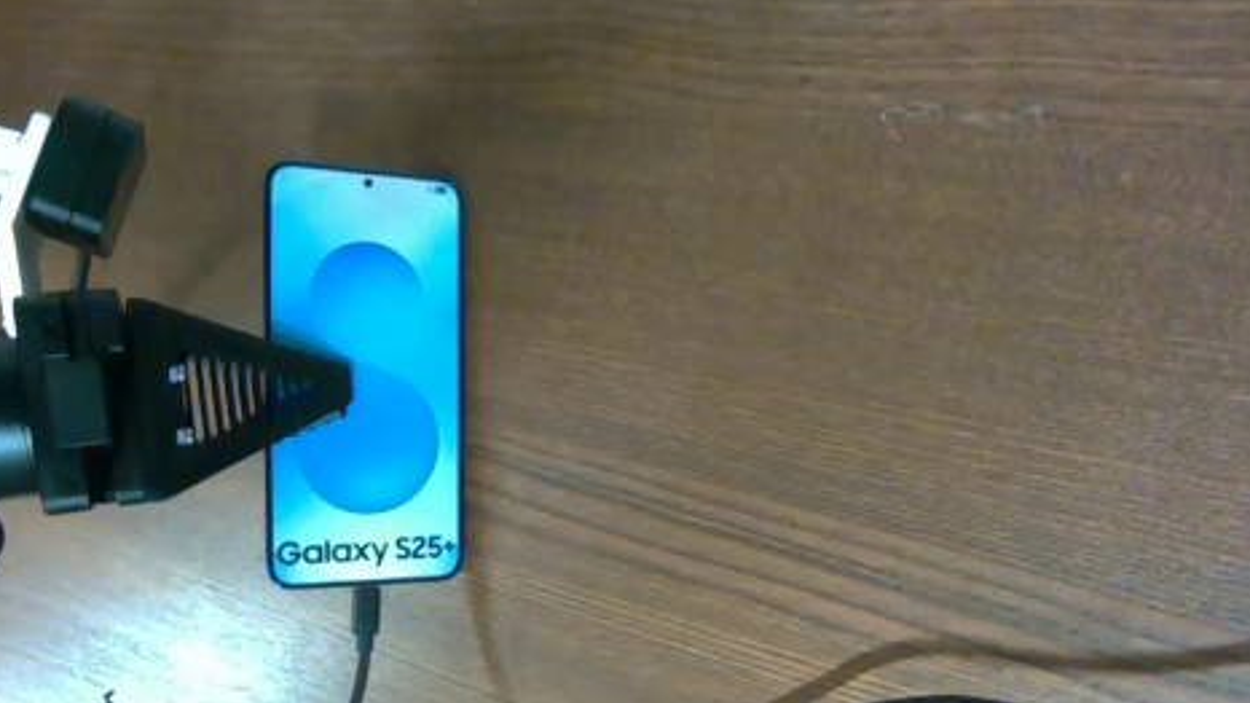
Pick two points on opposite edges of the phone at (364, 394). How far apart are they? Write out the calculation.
Real size ≈ 15.5 cm
Edges: (364, 173), (364, 580)
Apparent size = 580 - 173 = 407 px
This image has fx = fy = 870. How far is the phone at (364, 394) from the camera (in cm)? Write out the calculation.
Distance from the camera = focal length · real size / apparent size = 870 · 15.5 / 407 = 33.1 cm
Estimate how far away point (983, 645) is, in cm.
27.4
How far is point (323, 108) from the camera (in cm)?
38.0
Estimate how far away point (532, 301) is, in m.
0.339
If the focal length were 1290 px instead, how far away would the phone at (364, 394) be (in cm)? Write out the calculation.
Distance from the camera = focal length · real size / apparent size = 1290 · 15.5 / 407 = 49.1 cm
